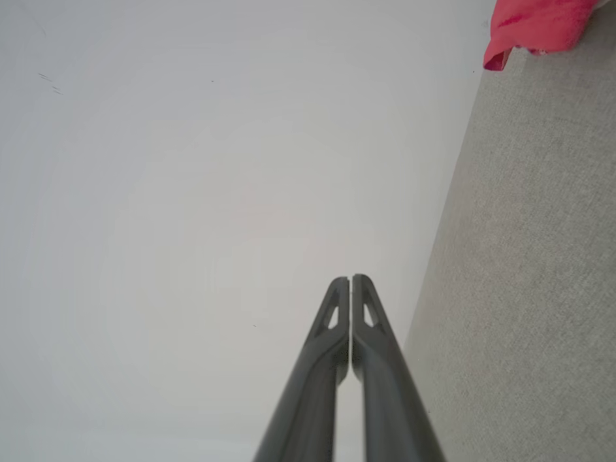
Prompt: Kindly provide the distance between the surface at (430,288) and the surface at (149,282). Measure in inches. Use a full sentence.
Response: As the crow flies, the surface at (430,288) to the surface at (149,282) is 22.1 inches.

Prompt: Pick the nearer of the surface at (60,144) and the surface at (430,288). Use a full sentence.
Response: Between the surface at (430,288) and the surface at (60,144), the nearer to the camera turns out to be the surface at (430,288).

Prompt: Which object, the surface at (453,204) or the surface at (206,136), has more distance to the camera? Use a full sentence.
Response: For the surface at (453,204) versus the surface at (206,136), the deeper object is the surface at (206,136).

Prompt: Relative to the camera, is the surface at (601,294) nearer than the surface at (149,282)? (Y/N)
Response: Y

Prompt: What distance is the surface at (605,347) from the camera at in inches? Use a full sentence.
Response: The distance from the camera to the surface at (605,347) is 5.7 inches.

